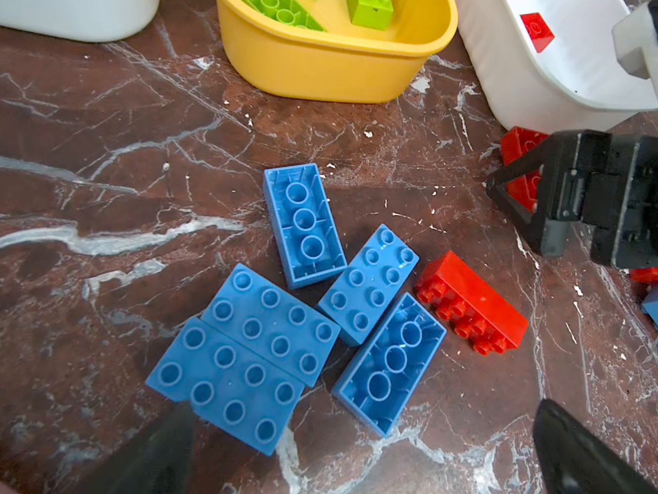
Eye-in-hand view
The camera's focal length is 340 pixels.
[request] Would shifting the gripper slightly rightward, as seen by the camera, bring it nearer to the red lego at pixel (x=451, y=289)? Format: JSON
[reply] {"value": "yes"}
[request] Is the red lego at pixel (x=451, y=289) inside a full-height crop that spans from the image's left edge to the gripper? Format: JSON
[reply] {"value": "no"}
